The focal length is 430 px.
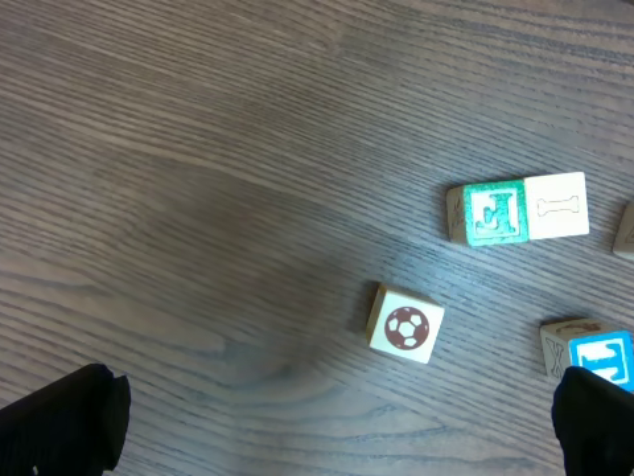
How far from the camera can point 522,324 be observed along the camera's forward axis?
23.8 centimetres

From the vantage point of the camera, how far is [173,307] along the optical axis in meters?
0.244

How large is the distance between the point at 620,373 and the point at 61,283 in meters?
0.301

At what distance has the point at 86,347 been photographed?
246mm

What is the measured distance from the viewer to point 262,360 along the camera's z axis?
0.243m

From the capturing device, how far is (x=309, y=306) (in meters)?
0.242

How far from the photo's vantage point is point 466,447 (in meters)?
0.241

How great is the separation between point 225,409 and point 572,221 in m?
0.210

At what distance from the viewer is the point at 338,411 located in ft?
0.795

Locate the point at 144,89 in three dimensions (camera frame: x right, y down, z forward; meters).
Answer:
(-0.097, -0.084, 0.243)

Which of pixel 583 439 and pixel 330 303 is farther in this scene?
pixel 330 303

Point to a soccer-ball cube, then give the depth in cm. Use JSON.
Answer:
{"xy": [403, 325], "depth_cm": 21.0}

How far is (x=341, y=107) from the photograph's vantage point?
240 mm

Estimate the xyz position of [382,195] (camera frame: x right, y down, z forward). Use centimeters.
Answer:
(3.7, -2.4, 24.0)

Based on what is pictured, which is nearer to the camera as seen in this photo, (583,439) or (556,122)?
(583,439)

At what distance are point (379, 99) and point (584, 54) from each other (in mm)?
117

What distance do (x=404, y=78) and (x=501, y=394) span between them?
0.186 m
